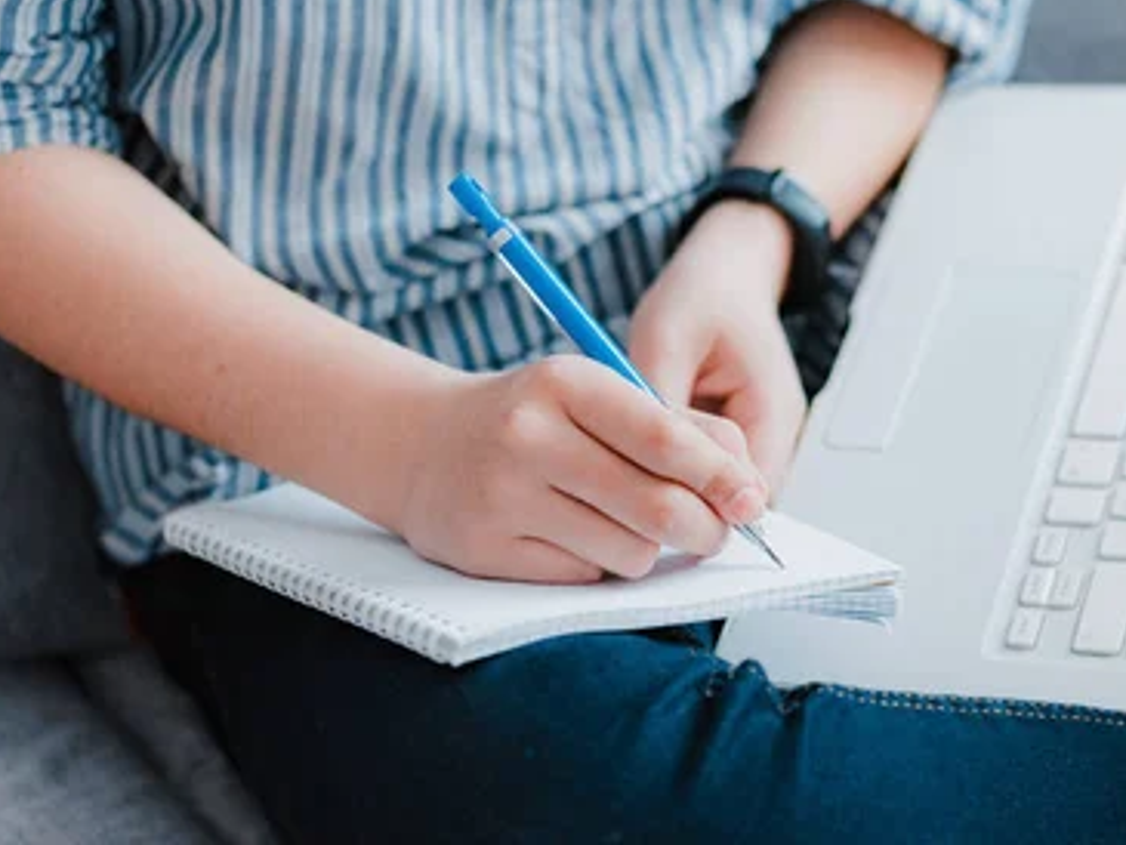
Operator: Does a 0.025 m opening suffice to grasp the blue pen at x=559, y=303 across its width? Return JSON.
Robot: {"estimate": true}
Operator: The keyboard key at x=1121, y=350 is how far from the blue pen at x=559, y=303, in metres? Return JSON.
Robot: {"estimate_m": 0.20}
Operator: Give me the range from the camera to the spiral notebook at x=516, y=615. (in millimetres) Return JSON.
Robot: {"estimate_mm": 968}
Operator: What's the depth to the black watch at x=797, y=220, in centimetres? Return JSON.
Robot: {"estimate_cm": 116}
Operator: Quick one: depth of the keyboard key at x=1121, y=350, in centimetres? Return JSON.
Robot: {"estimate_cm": 110}
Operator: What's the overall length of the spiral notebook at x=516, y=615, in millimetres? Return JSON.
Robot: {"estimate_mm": 206}
